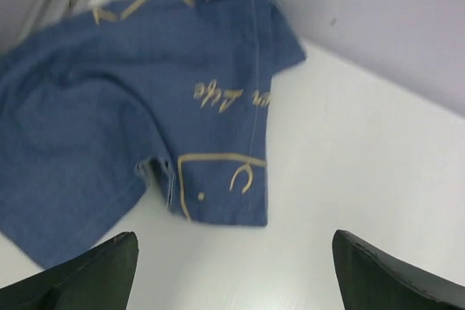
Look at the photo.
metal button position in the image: no metal button in this image
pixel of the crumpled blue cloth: (114, 117)
